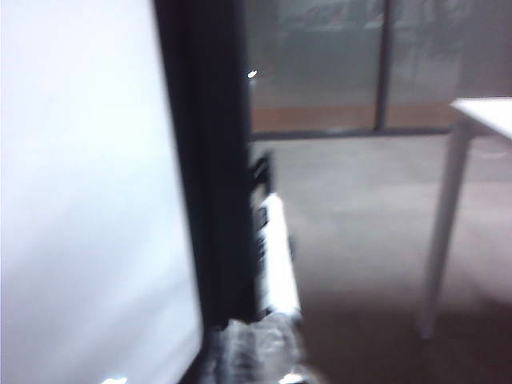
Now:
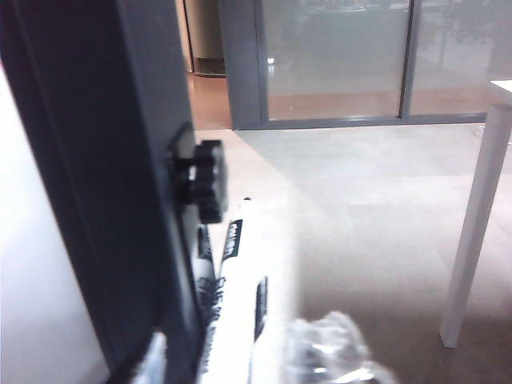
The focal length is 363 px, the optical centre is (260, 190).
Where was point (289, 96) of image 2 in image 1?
[272, 109]
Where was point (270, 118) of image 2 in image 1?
[253, 129]
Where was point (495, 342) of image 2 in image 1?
[467, 334]
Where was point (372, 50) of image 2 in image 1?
[350, 66]
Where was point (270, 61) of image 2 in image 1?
[251, 74]
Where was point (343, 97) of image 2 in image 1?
[323, 110]
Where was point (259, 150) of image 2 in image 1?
hidden
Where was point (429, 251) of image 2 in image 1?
[405, 253]
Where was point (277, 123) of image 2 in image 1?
[260, 135]
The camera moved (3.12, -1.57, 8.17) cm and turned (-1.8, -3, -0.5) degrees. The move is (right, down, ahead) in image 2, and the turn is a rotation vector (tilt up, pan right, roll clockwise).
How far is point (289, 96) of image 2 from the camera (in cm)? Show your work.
Match in image 1: (272, 109)
Lens distortion: small
Corrected for the turn = (272, 109) rotated by (1.8, 3, 0.5) degrees = (292, 97)
Shift in x = 292 - 289 = 3 px, too small to triangulate
Depth by eye ≈ 267.7 cm
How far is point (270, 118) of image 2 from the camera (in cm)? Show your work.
Match in image 1: (253, 129)
Lens distortion: small
Corrected for the turn = (253, 129) rotated by (1.8, 3, 0.5) degrees = (273, 117)
Shift in x = 273 - 270 = 3 px, too small to triangulate
Depth by eye ≈ 276.3 cm
